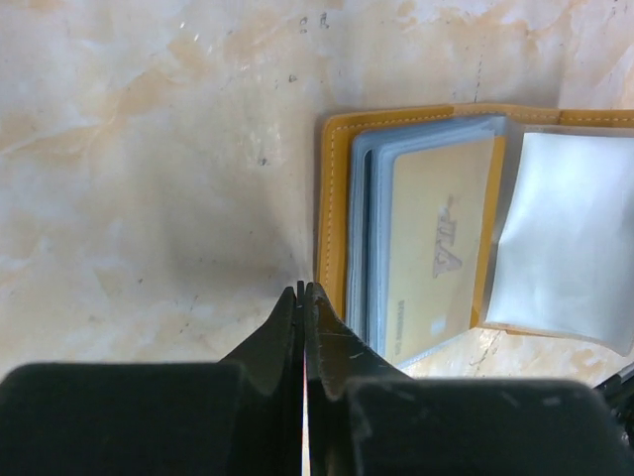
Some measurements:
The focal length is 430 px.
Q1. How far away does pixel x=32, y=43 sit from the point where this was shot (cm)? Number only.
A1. 9.5

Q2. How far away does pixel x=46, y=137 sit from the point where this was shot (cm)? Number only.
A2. 10.2

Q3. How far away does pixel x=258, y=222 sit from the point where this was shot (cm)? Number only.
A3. 13.9

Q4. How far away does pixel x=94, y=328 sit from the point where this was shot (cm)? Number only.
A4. 12.5

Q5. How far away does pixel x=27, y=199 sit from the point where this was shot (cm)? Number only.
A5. 10.5

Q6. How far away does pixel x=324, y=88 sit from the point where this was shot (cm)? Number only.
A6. 13.4

